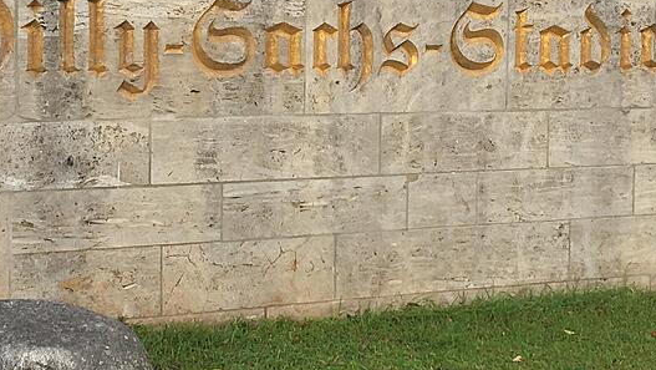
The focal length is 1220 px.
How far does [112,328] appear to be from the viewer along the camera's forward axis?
5.16 m

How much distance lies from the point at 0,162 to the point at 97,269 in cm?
77

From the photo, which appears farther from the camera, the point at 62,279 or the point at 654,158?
the point at 654,158

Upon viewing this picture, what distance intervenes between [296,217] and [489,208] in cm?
125

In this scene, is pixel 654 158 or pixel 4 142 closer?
pixel 4 142

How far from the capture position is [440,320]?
276 inches

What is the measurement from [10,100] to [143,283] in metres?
1.21

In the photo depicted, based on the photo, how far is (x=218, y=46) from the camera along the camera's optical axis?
21.8 ft

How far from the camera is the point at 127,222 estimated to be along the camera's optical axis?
652cm

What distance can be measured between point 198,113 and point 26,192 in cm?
101

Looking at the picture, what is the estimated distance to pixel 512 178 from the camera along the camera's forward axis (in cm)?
743

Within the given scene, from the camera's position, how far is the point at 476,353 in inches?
252

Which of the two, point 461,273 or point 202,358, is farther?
point 461,273

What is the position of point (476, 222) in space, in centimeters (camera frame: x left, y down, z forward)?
(-90, 23, 737)

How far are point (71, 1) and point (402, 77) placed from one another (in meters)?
1.96

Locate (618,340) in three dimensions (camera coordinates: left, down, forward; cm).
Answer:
(-160, 86, 671)

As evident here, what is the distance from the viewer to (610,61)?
25.1 ft

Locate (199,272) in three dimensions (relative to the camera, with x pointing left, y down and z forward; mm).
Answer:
(707, 480, 6715)

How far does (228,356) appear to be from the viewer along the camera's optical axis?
622 centimetres

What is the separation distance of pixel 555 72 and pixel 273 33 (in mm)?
1864

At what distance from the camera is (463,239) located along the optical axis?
7.35 meters
